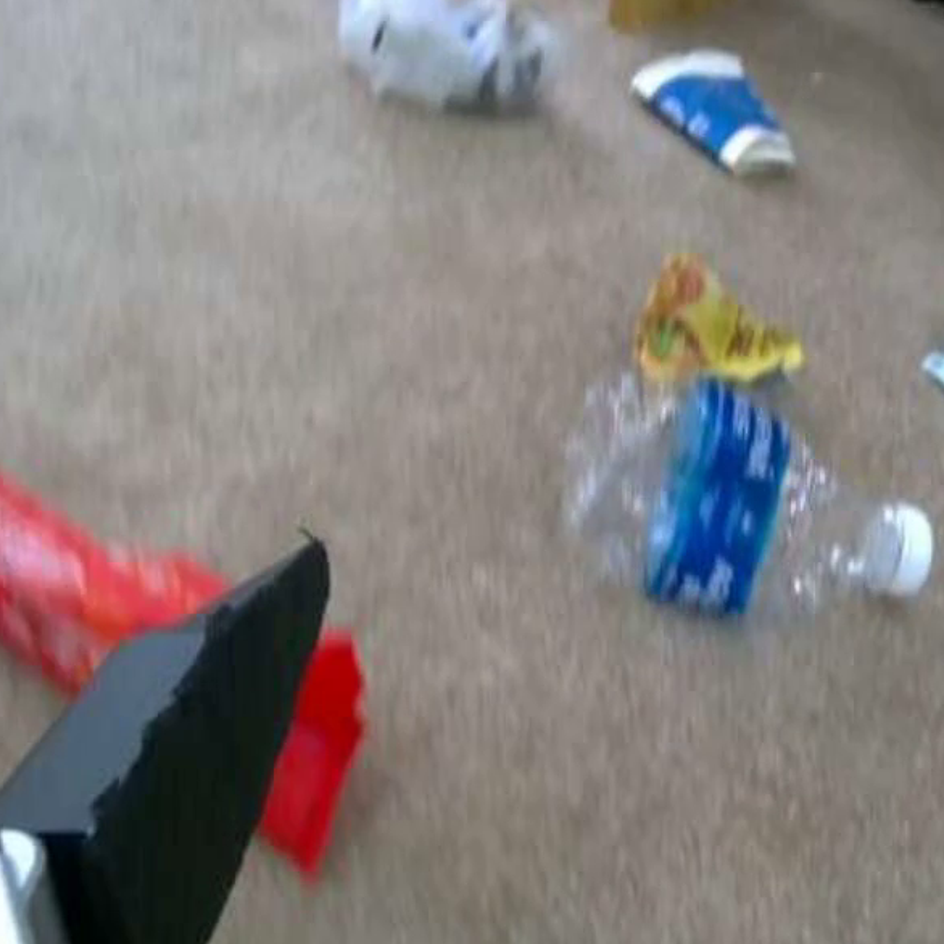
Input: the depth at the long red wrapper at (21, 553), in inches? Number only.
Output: 9.3
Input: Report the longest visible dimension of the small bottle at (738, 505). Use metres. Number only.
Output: 0.162
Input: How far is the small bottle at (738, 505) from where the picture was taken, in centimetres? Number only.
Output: 31.5
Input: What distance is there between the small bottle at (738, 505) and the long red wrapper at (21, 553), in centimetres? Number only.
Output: 24.8
